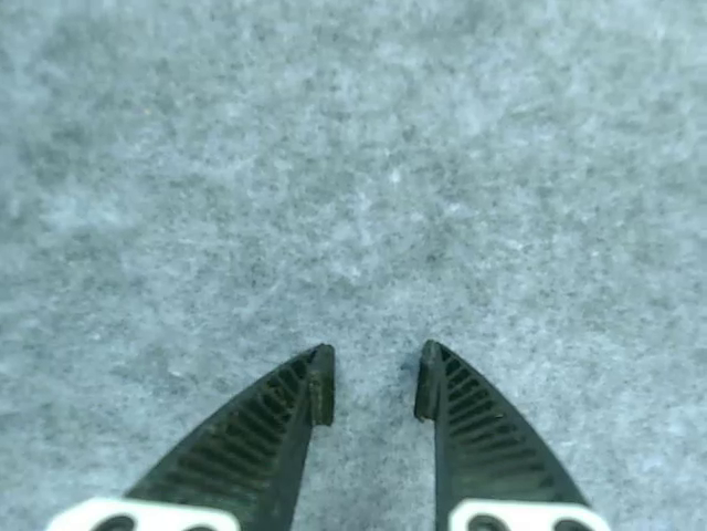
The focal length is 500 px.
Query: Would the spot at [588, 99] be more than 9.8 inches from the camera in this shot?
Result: nope
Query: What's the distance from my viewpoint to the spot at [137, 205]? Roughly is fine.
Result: 4 inches
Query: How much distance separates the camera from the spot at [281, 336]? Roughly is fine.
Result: 5 inches
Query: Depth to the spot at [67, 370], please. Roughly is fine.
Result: 5 inches
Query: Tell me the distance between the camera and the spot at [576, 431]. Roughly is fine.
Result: 5 inches
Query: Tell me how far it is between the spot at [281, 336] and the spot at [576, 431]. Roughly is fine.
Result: 3 inches
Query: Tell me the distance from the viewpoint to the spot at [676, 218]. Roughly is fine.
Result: 5 inches
